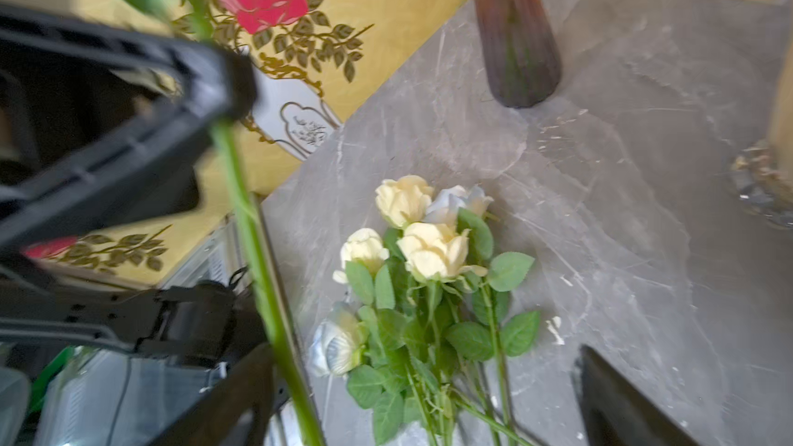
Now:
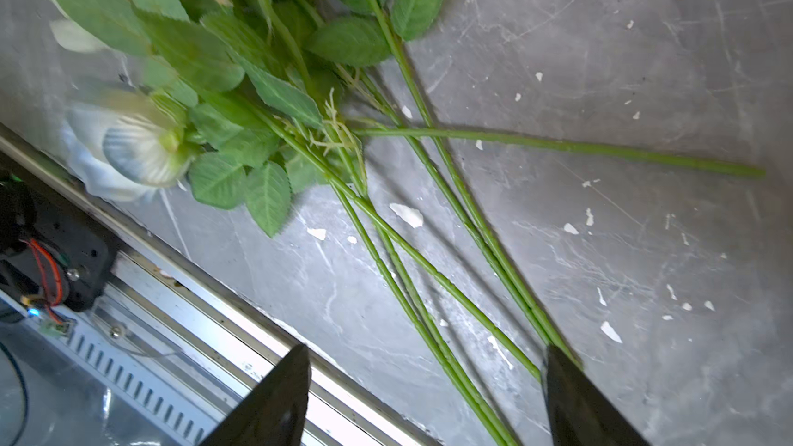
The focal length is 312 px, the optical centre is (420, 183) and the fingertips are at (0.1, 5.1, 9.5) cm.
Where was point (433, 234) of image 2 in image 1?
out of view
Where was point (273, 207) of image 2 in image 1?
[387, 424]
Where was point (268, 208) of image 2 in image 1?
[383, 423]
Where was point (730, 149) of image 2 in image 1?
out of view
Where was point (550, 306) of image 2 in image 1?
out of view
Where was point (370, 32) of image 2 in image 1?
[484, 337]
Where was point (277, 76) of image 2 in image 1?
[421, 355]
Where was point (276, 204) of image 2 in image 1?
[389, 423]
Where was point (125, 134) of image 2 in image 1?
[338, 342]
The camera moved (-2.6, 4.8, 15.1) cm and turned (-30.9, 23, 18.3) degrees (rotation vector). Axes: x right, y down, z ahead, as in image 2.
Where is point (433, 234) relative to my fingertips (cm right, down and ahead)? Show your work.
In image 1: out of view, so can't triangulate
Depth by eye ≈ 22.2 cm
Right of the camera ≈ 0.9 cm
Down from the camera ≈ 3.4 cm
Offset = (right, down, depth) - fingertips = (0.9, 3.4, 22.2) - (0.1, 5.1, 9.5) = (0.8, -1.7, 12.7) cm
Would closing now pinch that exact spot? no
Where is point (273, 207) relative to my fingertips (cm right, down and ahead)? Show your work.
In image 1: (387, 424)
Lens distortion: small, but non-square pixels can throw off triangulation
Depth by eye ≈ 22.6 cm
Right of the camera = (x - centre x) · depth / focal length = (273 - 420) · 22.6 / 312 = -10.6 cm
Down from the camera = (y - centre y) · depth / focal length = (207 - 183) · 22.6 / 312 = 1.7 cm
Offset = (right, down, depth) - fingertips = (-10.6, 1.7, 22.6) - (0.1, 5.1, 9.5) = (-10.7, -3.4, 13.1) cm
Would closing now pinch that exact spot? no
